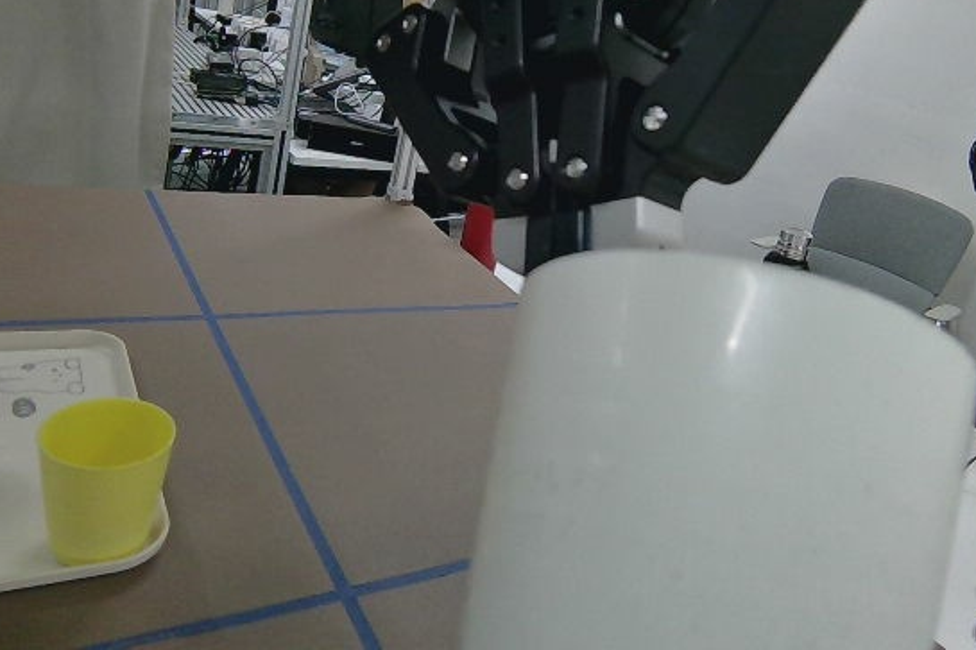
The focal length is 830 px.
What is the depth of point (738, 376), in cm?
11.7
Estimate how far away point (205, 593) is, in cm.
51.2
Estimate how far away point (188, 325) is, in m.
0.829
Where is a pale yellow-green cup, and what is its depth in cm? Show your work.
Pixel: (104, 448)
Opposite edges: (102, 398), (118, 557)
Span in the image = sqrt((118 - 102)^2 + (557 - 398)^2) = 160 px
Physical span ≈ 9.8 cm
Depth = focal length * physical span / span in the image = 830 * 9.8 / 160 = 50.8 cm
